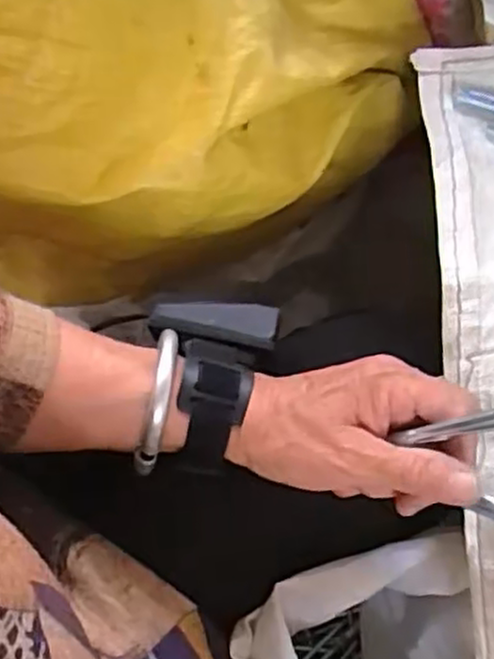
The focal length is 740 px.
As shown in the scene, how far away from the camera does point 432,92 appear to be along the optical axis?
46.1 cm

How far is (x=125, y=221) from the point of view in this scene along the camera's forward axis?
1.559 feet

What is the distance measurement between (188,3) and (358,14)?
0.160 meters

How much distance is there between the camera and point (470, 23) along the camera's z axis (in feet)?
1.874

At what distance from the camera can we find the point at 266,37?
462 millimetres

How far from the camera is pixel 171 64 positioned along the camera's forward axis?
443mm

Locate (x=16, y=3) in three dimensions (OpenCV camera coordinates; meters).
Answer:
(-0.113, -0.161, 0.371)

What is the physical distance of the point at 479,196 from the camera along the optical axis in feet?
1.364

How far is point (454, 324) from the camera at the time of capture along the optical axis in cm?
39.7

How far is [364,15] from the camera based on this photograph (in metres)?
0.540

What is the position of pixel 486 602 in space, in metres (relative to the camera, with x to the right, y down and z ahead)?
(0.124, 0.140, 0.379)

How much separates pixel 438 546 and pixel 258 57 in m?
0.314

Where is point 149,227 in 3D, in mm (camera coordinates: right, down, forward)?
(-62, -66, 479)

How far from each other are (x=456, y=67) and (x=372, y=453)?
0.877 ft

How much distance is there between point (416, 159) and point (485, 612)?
0.434 m

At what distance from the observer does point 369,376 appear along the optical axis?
35.6cm
